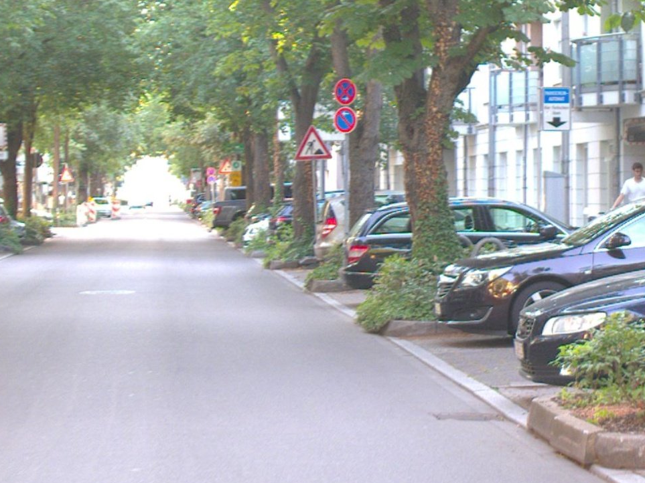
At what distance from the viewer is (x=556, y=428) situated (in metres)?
14.8

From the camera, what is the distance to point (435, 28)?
2651cm

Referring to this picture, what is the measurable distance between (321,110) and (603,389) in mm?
34638

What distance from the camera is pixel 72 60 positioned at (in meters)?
74.1

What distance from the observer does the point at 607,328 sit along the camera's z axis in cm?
1601

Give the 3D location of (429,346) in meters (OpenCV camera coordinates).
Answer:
(1.10, 1.06, 23.52)

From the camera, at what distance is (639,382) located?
1334 centimetres

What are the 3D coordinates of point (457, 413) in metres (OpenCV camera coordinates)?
(0.99, 1.24, 16.74)

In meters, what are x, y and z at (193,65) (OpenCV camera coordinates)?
(-4.03, -5.46, 71.46)

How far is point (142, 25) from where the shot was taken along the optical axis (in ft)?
233

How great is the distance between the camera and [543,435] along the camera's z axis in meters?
15.3

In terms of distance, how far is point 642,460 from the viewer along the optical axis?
1281 centimetres

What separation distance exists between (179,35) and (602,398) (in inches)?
1843

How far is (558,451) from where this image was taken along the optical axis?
47.3ft

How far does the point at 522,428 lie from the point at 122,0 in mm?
49607
